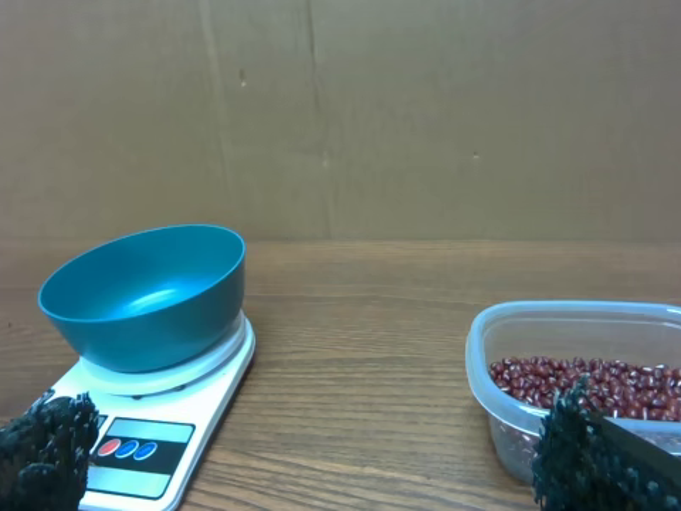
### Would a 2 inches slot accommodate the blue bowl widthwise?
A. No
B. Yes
A

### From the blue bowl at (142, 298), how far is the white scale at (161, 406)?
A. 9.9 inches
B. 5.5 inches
B

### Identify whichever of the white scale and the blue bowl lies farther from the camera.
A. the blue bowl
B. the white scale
A

